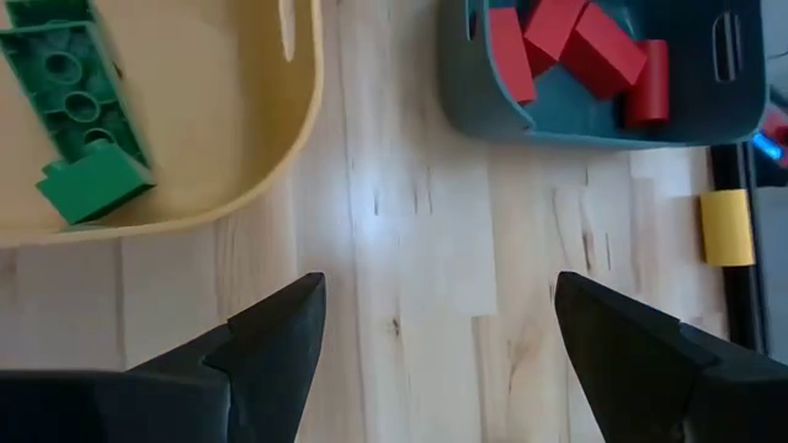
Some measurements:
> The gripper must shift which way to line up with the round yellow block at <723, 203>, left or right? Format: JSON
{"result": "right"}
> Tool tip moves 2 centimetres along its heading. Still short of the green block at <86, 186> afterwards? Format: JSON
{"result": true}
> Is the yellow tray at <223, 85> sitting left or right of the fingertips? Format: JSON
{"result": "left"}
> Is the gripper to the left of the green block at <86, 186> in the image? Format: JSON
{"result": false}
